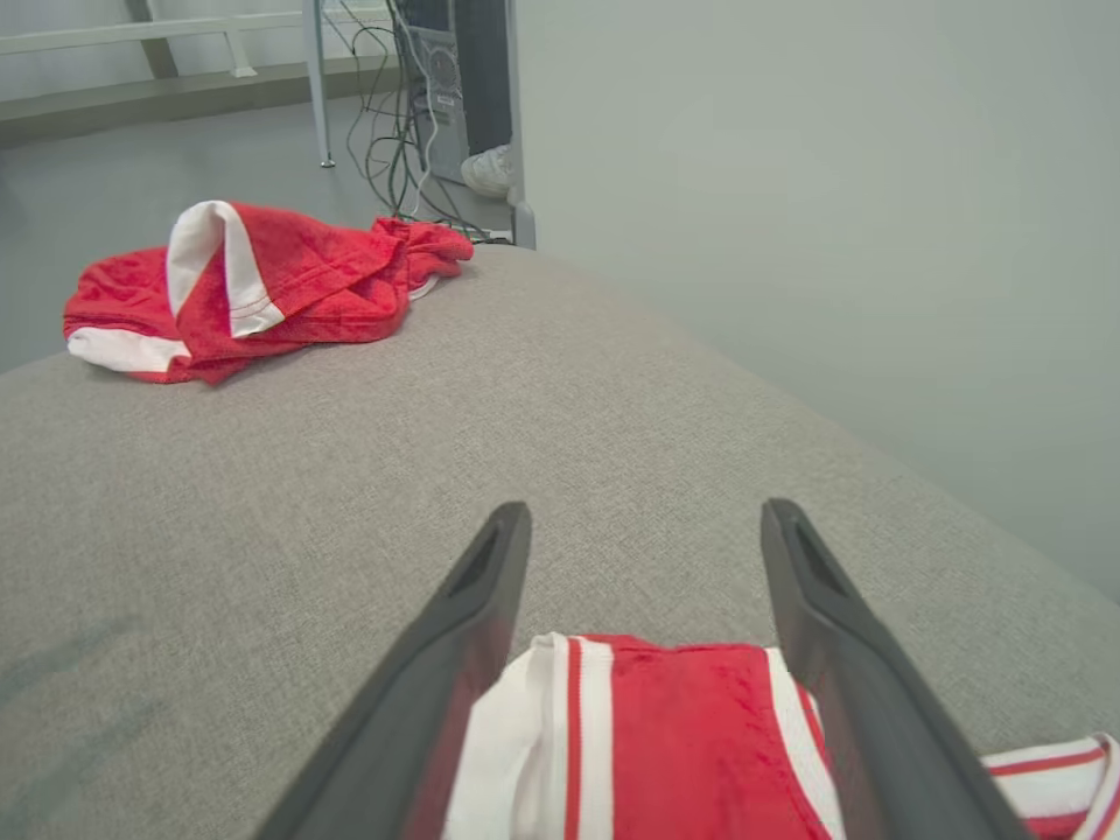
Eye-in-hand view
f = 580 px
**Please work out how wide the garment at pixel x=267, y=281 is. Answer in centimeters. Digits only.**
8.4

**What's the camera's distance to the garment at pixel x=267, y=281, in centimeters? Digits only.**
33.6

